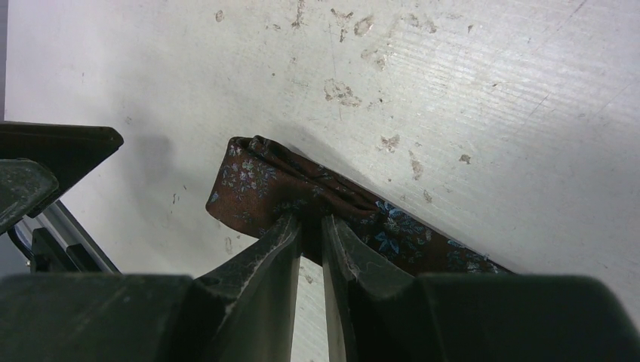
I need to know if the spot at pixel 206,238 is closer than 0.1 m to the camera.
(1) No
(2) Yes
1
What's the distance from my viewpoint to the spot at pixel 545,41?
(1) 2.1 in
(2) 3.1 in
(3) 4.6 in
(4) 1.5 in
3
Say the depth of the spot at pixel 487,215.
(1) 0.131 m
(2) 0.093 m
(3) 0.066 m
1
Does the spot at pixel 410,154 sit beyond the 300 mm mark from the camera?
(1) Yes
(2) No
2
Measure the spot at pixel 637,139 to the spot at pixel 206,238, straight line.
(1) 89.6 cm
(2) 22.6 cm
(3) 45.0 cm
2
